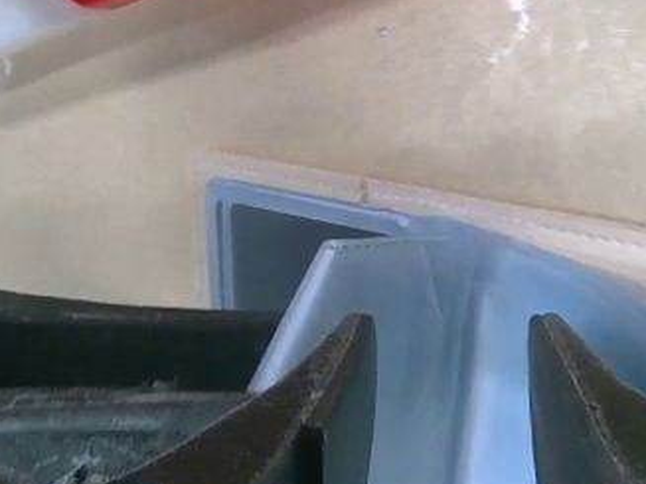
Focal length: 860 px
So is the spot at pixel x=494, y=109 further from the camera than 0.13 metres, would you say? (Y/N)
Y
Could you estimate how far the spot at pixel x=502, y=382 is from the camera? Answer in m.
0.173 metres
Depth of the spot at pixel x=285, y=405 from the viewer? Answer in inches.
4.0 inches
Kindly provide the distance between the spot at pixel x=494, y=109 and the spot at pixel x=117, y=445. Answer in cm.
9.0 centimetres
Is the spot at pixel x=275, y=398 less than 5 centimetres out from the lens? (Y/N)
N
